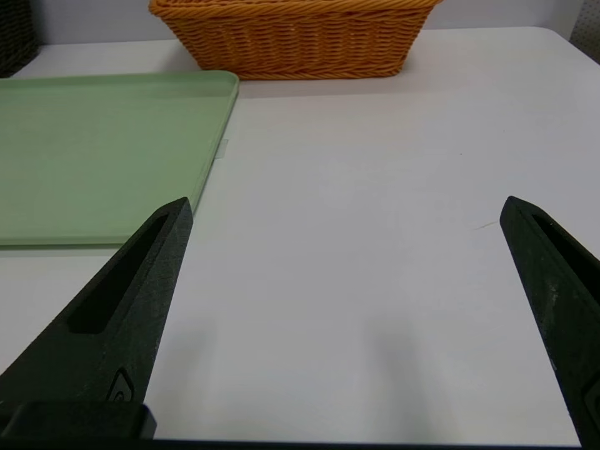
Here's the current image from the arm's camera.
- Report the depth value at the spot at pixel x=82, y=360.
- Roughly 6.7 cm.
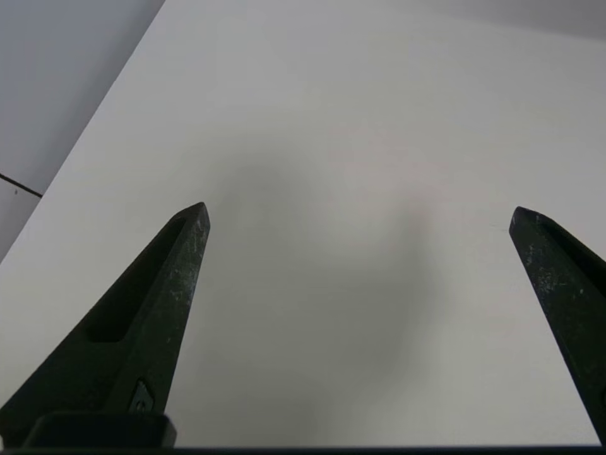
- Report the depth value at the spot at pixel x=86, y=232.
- Roughly 25.4 cm.
